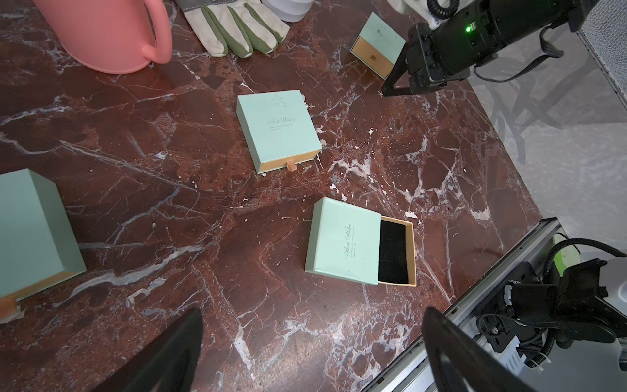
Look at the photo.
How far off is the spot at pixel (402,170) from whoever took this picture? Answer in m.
Depth: 0.409 m.
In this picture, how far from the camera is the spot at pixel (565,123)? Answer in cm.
I'd say 50.9 cm.
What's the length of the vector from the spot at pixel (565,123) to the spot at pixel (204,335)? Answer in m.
My estimate is 0.812 m.
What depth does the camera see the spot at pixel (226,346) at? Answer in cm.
It's 23.7 cm away.
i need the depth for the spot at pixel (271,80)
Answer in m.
0.357 m, roughly.
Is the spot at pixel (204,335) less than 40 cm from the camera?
yes
